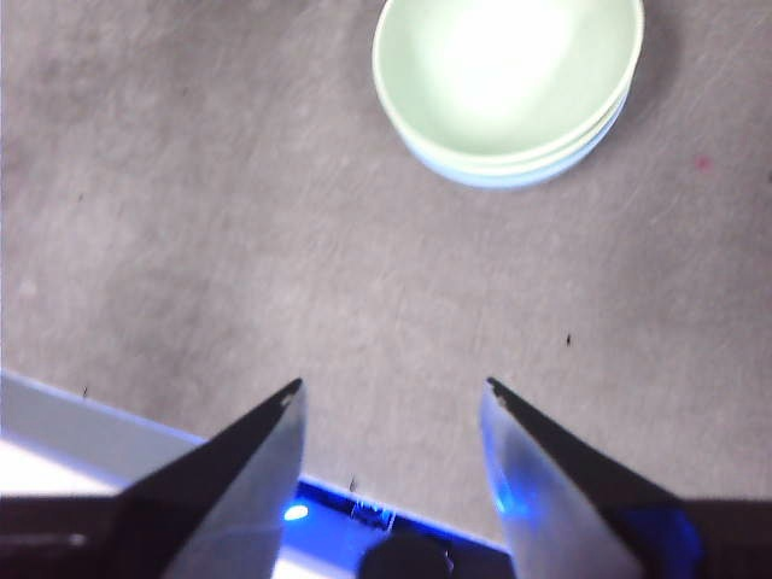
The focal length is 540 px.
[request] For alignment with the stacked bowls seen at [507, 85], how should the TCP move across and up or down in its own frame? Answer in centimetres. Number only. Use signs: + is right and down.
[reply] +7.5, -6.7
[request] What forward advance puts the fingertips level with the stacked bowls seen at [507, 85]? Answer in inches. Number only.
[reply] 10.8
